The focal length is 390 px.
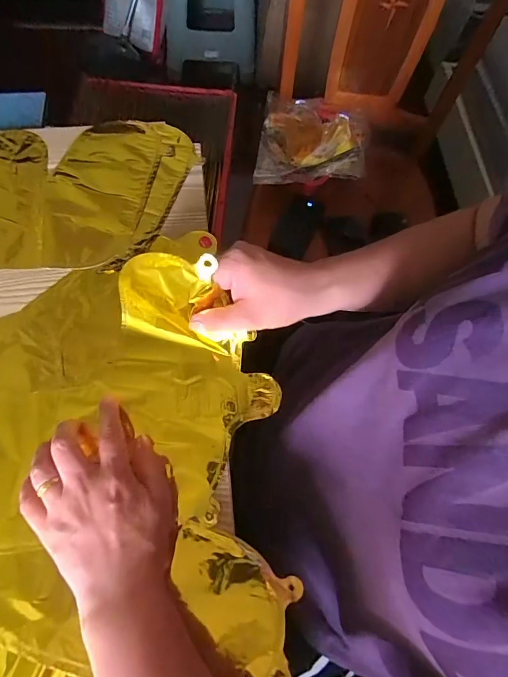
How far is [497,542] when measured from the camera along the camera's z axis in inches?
7.63

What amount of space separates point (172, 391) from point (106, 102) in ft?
2.911

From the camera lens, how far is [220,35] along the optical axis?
1645mm

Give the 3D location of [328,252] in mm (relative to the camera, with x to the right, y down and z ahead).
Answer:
(173, -211, 936)

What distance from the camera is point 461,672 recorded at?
0.195m

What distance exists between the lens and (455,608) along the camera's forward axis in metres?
0.195

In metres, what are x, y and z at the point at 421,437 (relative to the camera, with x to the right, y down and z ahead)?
(0.093, 0.055, 0.233)

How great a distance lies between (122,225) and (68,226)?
2.38 inches

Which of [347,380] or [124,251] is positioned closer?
[347,380]

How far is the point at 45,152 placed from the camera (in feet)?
1.454

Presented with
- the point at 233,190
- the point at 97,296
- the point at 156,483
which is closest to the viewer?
the point at 156,483

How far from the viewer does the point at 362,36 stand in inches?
35.94

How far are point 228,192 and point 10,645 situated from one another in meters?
0.739

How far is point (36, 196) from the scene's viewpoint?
415 millimetres

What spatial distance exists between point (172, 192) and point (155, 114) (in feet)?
2.359

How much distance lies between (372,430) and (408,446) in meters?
0.040

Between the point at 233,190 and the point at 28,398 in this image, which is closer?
the point at 28,398

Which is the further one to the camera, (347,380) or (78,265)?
(78,265)

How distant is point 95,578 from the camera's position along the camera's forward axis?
0.845 ft

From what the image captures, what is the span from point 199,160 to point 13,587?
0.452m

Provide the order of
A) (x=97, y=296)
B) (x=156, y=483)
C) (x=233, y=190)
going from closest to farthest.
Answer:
(x=156, y=483) → (x=97, y=296) → (x=233, y=190)

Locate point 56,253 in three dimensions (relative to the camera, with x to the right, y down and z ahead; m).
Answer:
(-0.216, -0.093, 0.397)

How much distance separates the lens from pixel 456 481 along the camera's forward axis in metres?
0.211
